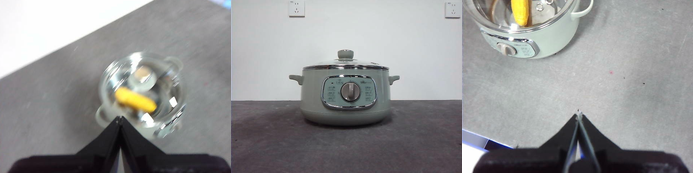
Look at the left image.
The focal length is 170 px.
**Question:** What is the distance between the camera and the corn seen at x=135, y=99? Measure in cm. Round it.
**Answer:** 52 cm

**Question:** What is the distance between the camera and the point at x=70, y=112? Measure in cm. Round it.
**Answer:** 61 cm

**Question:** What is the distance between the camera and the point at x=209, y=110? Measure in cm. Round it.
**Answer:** 56 cm

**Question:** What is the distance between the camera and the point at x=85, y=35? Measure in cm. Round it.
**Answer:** 81 cm

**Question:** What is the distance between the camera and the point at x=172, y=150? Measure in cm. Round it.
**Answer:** 51 cm

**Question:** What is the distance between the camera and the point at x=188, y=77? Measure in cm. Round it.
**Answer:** 64 cm

